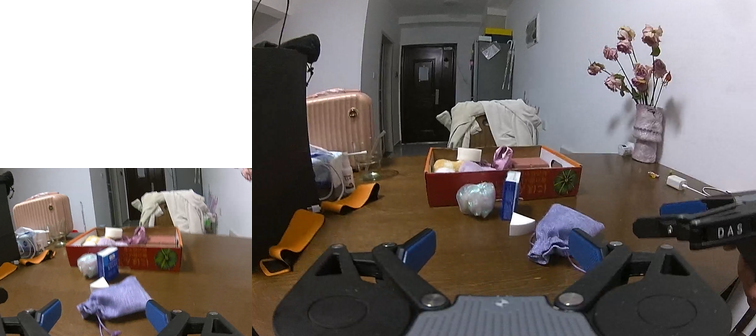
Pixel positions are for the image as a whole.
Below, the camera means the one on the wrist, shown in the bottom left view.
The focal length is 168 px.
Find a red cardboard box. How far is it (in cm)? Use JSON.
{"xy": [126, 258], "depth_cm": 43.5}
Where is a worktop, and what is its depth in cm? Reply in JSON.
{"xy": [205, 292], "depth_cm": 31.1}
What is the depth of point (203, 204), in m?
1.018
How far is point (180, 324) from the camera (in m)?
0.078
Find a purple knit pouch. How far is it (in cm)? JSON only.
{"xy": [117, 300], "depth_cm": 27.6}
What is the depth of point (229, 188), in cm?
115.5
